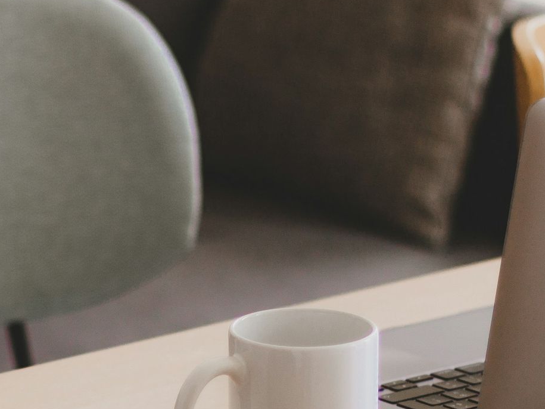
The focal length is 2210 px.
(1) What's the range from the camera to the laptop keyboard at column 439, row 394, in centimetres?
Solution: The camera is 128.6 cm from the laptop keyboard at column 439, row 394.
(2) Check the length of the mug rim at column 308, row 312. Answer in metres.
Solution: Looks like 0.080 m.
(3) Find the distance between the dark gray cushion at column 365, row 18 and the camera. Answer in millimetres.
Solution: 2704 mm or so.
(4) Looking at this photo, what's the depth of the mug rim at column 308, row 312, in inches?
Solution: It's about 47.7 in away.
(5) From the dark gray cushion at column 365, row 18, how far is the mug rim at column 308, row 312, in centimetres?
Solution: Roughly 154.0 cm.
